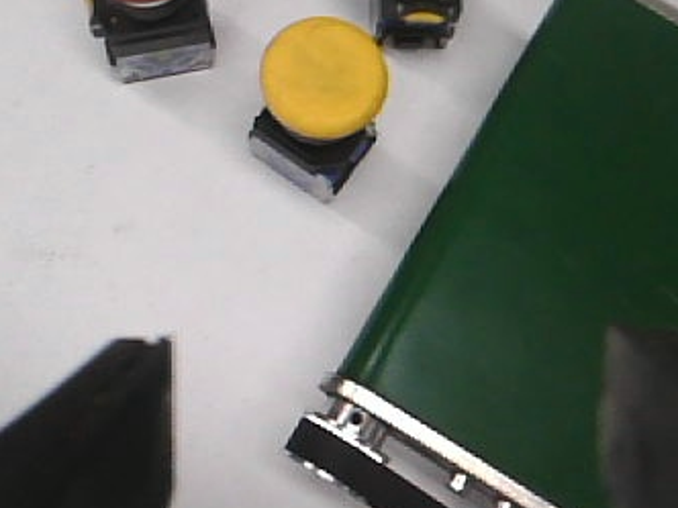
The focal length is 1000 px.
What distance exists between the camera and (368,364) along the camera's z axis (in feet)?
0.917

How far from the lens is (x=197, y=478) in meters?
0.337

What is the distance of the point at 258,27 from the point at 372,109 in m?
0.100

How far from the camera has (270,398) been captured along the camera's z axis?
344mm

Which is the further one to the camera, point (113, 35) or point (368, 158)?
point (368, 158)

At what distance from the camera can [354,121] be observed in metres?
0.289

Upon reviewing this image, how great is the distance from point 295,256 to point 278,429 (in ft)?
0.193

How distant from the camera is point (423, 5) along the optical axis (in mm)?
337

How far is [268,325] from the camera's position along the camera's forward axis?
0.348 meters

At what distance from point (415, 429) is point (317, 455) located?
0.089 feet

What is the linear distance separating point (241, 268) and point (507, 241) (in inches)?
4.06

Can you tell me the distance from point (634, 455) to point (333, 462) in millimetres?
164

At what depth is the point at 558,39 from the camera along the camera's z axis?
30.7cm

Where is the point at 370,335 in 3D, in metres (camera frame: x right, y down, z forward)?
(0.009, 0.023, 0.285)

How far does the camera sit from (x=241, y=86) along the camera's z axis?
36.5cm

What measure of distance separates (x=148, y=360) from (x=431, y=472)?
7.90 inches

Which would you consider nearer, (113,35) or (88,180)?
(113,35)

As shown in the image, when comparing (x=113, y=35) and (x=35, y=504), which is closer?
(x=35, y=504)

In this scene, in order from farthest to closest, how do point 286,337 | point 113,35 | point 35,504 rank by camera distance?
1. point 286,337
2. point 113,35
3. point 35,504

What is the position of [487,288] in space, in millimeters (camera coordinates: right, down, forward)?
(43, 10, 288)

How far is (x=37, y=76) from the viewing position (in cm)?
36.0

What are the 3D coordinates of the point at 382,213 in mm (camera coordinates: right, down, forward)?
(16, -15, 360)

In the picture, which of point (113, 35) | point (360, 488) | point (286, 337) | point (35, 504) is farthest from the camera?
point (286, 337)
